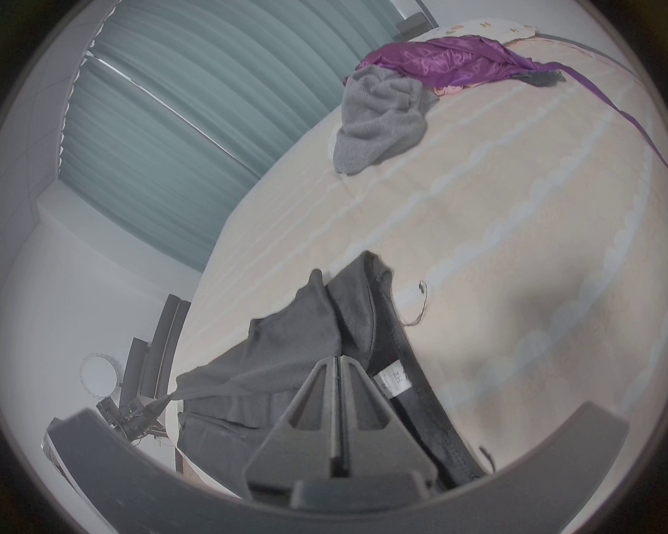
camera depth of pixel [399, 392]: 10.2 centimetres
range to pixel [271, 414]: 14.6 centimetres
depth difference (pixel [271, 119] farther than pixel [394, 366]): 92.7 centimetres
pixel [271, 119] to pixel [257, 176] dist: 46.9 centimetres
range to pixel [257, 176]: 134.3 centimetres
depth reading for pixel [410, 202]: 17.4 centimetres
